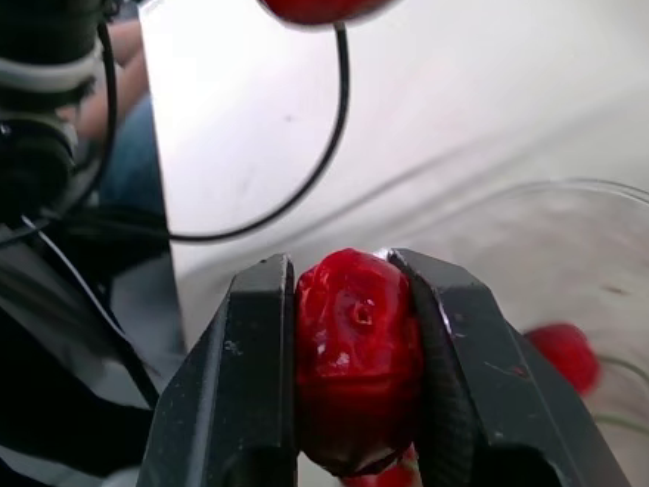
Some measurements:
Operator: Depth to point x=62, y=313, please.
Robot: 95.2 cm
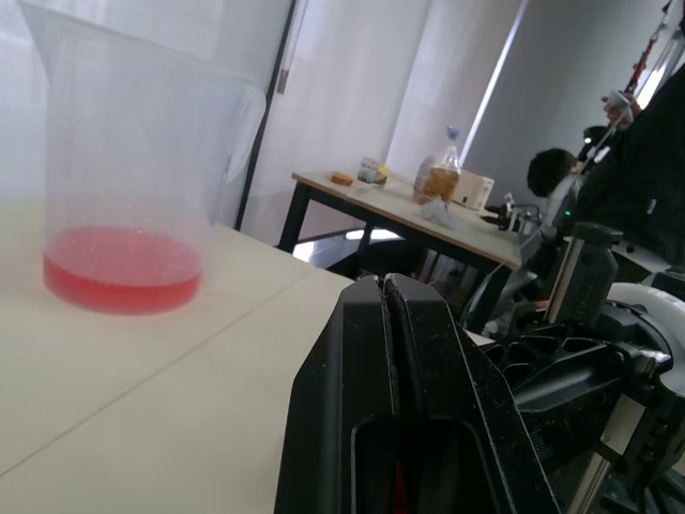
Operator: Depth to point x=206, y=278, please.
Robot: 55.3 cm
